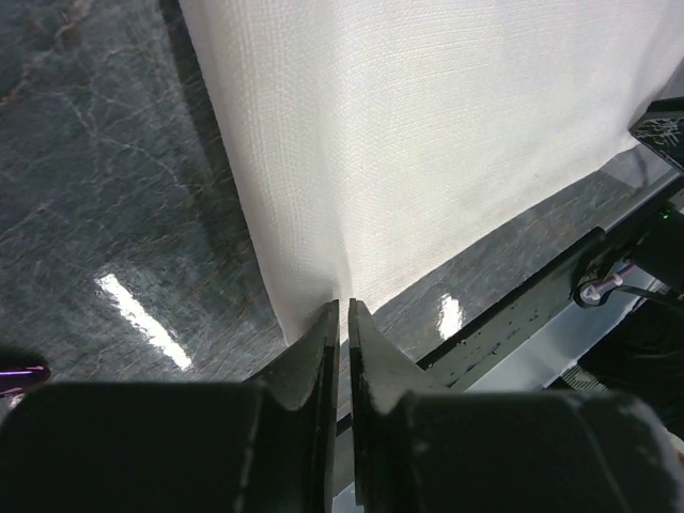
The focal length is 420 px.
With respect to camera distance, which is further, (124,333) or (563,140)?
(563,140)

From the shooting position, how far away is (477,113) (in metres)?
0.151

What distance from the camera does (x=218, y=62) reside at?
8.5 cm

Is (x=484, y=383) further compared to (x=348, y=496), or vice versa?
(x=484, y=383)

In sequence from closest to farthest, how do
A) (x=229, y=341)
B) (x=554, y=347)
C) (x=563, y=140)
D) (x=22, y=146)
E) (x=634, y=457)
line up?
(x=634, y=457)
(x=22, y=146)
(x=229, y=341)
(x=563, y=140)
(x=554, y=347)

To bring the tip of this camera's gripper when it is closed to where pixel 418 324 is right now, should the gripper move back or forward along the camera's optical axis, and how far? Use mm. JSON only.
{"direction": "forward", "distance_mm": 92}

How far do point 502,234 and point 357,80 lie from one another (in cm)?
15.4

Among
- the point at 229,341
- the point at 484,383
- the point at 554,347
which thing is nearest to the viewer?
the point at 229,341

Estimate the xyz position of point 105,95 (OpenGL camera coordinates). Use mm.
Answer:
(-47, 31, -79)

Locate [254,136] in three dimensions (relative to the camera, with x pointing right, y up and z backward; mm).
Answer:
(-22, 29, -100)

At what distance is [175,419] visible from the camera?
0.107 feet

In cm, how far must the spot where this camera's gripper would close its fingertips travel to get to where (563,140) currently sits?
14.0

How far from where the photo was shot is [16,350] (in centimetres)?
10.1

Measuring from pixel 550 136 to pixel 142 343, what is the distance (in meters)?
0.187

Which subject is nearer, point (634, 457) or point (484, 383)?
point (634, 457)

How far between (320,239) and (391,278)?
0.057 m

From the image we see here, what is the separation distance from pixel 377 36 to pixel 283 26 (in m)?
0.029

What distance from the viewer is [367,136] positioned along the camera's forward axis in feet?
0.411

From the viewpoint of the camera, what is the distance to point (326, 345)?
108 mm

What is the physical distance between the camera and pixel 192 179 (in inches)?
3.99

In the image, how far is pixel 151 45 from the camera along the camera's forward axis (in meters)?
0.079

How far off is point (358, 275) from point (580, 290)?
11.65 inches

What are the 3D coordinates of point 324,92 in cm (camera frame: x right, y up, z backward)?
(-0.6, 4.2, -10.5)

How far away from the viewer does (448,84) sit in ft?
0.437

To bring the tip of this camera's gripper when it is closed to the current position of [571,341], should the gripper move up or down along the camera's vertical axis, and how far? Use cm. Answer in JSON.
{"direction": "down", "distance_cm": 10.5}

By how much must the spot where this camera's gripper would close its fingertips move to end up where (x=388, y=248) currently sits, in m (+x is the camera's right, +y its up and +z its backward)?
(0.018, 0.023, -0.018)

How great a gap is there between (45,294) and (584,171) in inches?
10.05
